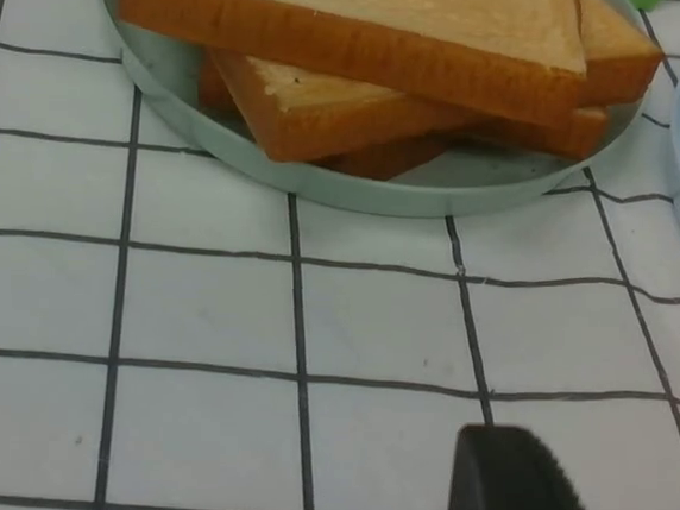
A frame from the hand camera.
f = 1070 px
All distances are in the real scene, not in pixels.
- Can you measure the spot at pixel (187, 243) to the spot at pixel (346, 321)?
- Around 1.9 inches, point to point.
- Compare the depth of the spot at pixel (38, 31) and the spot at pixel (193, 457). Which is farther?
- The spot at pixel (38, 31) is more distant.
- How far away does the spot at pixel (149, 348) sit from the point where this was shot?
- The camera is 10.5 inches from the spot at pixel (149, 348).
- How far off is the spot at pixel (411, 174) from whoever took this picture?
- Around 12.9 inches.
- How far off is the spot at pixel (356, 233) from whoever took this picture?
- 12.2 inches, roughly.
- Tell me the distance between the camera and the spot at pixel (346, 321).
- 11.3 inches.
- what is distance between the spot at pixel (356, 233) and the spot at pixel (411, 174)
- Estimated: 1.2 inches.
